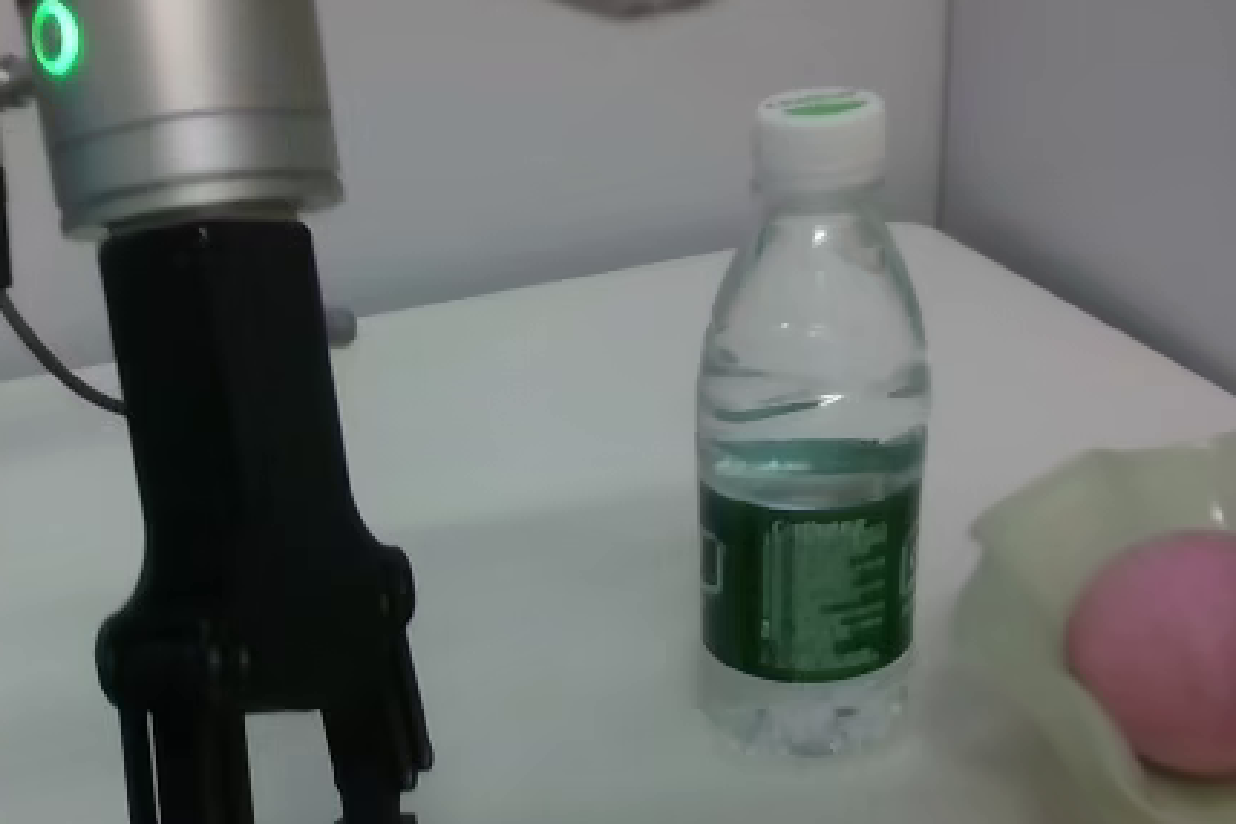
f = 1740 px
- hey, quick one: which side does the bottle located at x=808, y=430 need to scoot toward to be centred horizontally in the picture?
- Left.
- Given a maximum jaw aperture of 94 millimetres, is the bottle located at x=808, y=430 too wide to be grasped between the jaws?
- Nope.
